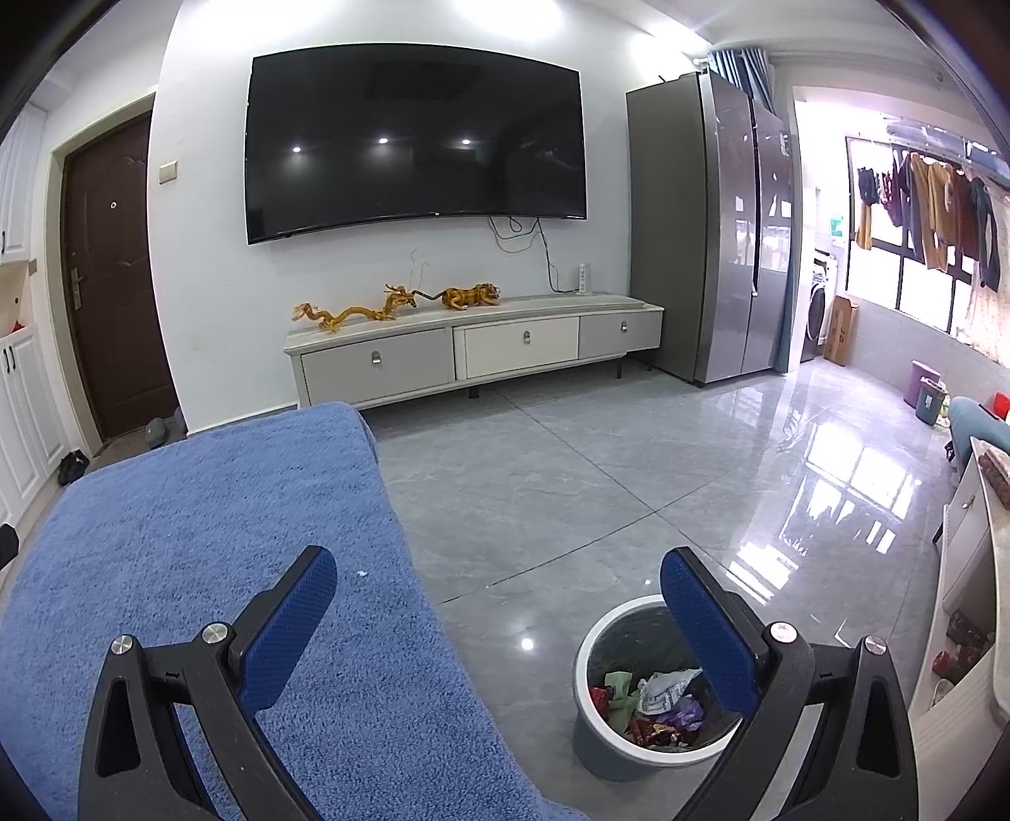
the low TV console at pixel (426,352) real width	31.7 cm
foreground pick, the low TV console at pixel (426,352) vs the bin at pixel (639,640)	the bin
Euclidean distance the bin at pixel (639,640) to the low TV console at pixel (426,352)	123.3 cm
